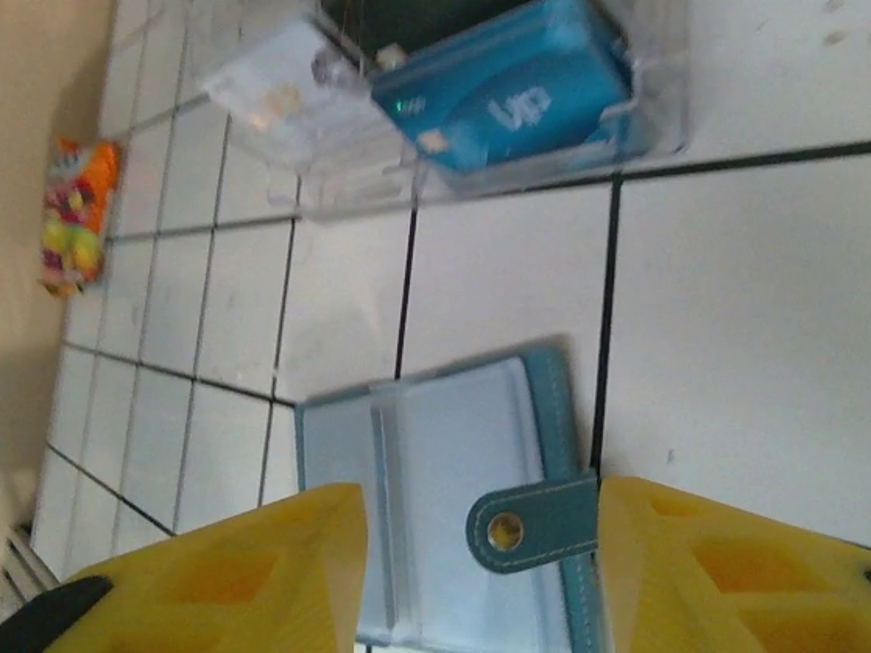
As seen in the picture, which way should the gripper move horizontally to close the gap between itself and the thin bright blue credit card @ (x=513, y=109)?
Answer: Right.
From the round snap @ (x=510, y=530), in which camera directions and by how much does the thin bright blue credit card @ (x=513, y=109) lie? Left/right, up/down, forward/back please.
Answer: Right: 0.3 cm, up: 12.3 cm, forward: 3.2 cm.
